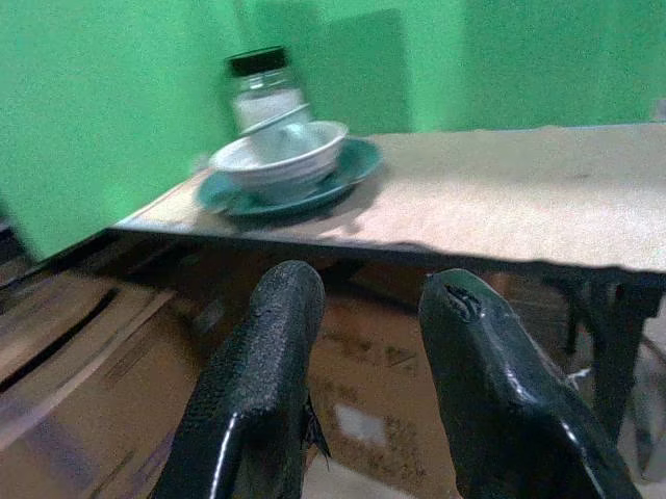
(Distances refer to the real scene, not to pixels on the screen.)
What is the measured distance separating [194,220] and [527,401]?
472 millimetres

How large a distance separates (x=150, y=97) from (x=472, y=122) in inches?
17.45

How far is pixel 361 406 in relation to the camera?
0.734 metres

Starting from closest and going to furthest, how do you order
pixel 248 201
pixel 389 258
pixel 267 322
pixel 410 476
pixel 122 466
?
1. pixel 267 322
2. pixel 389 258
3. pixel 248 201
4. pixel 122 466
5. pixel 410 476

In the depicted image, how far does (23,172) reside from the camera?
46.2cm

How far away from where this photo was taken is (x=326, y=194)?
1.378 feet

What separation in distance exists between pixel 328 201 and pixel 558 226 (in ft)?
0.719

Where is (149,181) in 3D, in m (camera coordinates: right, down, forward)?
(-0.257, -0.096, 0.581)

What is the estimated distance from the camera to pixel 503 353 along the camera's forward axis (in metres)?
0.064

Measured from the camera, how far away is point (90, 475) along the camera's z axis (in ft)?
1.877

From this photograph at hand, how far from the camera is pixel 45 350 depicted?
651 mm

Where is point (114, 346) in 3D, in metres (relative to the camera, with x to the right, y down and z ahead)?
(-0.313, 0.134, 0.597)

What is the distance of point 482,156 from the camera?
50.5 centimetres

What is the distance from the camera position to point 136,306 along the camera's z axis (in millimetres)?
671

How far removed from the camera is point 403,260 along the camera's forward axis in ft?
1.153

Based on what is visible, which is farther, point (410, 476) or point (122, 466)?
point (410, 476)

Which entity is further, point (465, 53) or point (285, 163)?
point (465, 53)

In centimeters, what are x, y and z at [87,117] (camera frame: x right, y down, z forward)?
(-29.9, -16.1, 50.7)

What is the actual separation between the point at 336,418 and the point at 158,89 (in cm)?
62.9

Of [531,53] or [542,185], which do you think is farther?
[531,53]

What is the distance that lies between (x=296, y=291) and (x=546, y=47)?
569mm

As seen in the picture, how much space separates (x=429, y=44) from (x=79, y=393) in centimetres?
65.5

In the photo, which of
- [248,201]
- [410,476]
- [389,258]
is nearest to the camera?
[389,258]
